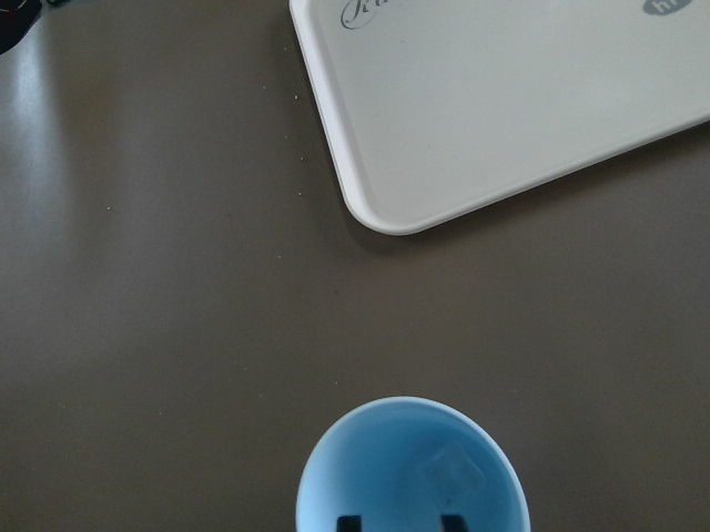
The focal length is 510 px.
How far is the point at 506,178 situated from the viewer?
0.277 metres

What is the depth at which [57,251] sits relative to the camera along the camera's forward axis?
1.209ft

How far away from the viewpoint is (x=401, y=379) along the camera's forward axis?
263 millimetres

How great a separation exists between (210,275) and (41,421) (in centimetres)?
14.5

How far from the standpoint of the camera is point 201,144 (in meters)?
0.355

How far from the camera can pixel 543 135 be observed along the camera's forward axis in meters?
0.277

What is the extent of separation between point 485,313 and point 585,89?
135mm

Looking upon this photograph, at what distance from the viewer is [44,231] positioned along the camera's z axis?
0.379 meters

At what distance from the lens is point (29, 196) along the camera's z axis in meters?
0.396

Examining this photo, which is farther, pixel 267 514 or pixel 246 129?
pixel 246 129

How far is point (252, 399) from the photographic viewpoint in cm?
28.6

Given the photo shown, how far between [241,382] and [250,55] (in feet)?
0.750

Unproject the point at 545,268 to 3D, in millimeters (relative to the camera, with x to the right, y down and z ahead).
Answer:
(95, 2, 257)

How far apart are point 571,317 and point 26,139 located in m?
0.430

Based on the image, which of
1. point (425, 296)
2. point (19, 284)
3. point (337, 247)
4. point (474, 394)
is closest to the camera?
point (474, 394)

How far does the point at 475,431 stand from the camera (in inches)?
7.35

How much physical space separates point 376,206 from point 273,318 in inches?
3.48

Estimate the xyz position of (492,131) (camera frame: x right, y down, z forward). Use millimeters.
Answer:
(76, -75, 288)

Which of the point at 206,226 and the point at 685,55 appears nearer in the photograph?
the point at 685,55

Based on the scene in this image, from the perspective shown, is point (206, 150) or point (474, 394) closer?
point (474, 394)

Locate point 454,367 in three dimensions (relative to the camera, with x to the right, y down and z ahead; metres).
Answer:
(0.049, 0.052, 0.257)

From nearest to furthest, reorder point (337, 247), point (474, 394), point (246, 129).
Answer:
point (474, 394) → point (337, 247) → point (246, 129)

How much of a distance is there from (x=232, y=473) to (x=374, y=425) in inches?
4.90
